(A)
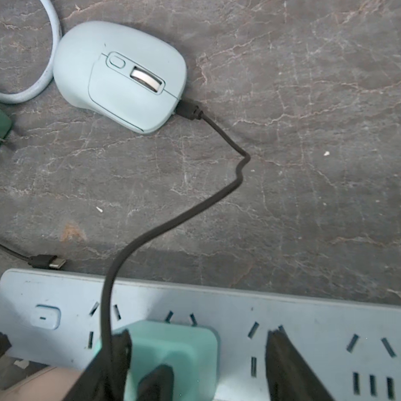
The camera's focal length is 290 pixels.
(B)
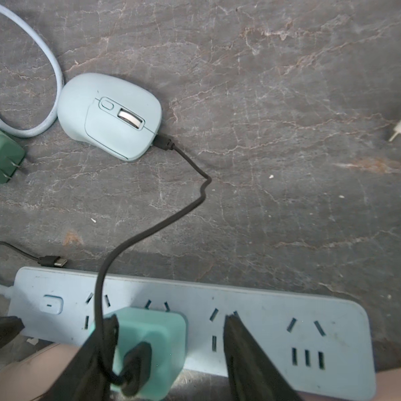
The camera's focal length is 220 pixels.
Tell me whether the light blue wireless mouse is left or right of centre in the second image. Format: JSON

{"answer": "left"}

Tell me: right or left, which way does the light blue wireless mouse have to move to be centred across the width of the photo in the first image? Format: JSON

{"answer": "right"}

